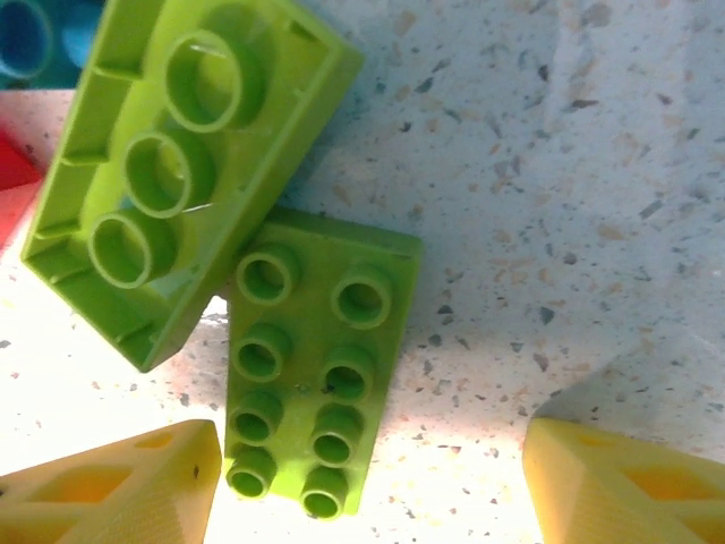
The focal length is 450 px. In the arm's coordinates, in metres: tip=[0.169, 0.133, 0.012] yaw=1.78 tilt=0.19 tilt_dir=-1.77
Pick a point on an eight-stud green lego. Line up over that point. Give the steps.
Eight-stud green lego: pixel (312, 375)
Where the gripper would land: (370, 441)
Gap right in the picture ≈ -0.011 m
Gap up in the picture ≈ 0.018 m
Picture right, in the arm's axes = (cos(yaw), sin(yaw)) = (cos(1.78), sin(1.78)) = (-0.208, 0.978)
Picture up, in the arm's axes = (-sin(yaw), cos(yaw)) = (-0.978, -0.208)
Move = gap right × picture right + gap up × picture up = -0.011 × (-0.208, 0.978) + 0.018 × (-0.978, -0.208) = (-0.015, -0.015) m
New position = tip + move = (0.169, 0.133) + (-0.015, -0.015) = (0.154, 0.118) m
Length of the move = √((-0.015)² + (-0.015)²) = 0.021 m
Already lined up (within 0.02 m)? 0.021 ≥ 0.02, so no
